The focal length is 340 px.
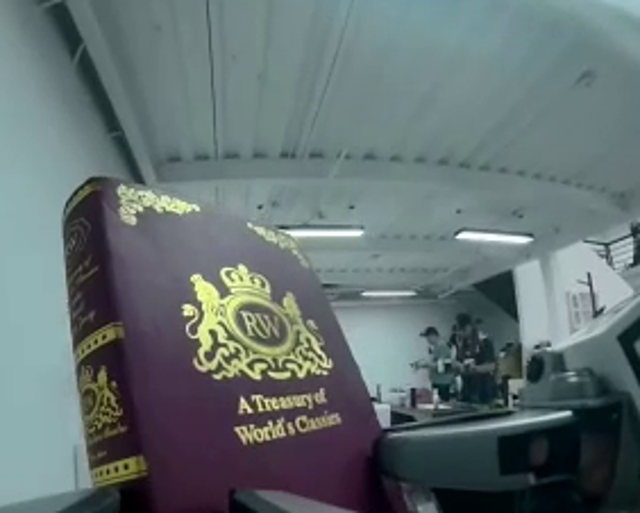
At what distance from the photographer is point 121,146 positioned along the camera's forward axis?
86.67 inches

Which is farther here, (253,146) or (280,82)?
(253,146)

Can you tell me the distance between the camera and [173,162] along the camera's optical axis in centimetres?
266.2

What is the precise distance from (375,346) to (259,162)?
388.3 centimetres

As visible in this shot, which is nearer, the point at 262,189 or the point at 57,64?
the point at 57,64

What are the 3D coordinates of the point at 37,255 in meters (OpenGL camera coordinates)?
(-0.986, 0.049, -0.951)

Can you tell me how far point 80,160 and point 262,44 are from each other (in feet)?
3.860

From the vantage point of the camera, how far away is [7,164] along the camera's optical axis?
31.10 inches

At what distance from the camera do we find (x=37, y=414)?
815mm

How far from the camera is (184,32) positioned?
1.619 metres

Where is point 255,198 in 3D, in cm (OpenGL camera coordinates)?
(-63.9, 60.9, -358.7)

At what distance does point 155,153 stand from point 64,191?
1.375 m

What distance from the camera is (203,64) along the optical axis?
1.856 meters

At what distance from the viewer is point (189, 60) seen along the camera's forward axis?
1.790m

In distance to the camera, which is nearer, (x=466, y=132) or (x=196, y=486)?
(x=196, y=486)

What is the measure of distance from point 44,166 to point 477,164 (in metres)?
3.657

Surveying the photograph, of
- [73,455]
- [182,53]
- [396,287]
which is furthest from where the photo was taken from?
[396,287]

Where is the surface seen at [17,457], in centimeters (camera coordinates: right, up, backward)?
(-89.1, -61.5, -64.3)

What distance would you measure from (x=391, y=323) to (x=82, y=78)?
18.165ft

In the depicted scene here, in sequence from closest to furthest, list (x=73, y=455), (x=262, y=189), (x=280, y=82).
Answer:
1. (x=73, y=455)
2. (x=280, y=82)
3. (x=262, y=189)

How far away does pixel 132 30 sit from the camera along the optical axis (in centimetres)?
148.1

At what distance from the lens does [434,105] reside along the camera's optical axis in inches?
104.36

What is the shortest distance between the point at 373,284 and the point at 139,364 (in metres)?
5.722
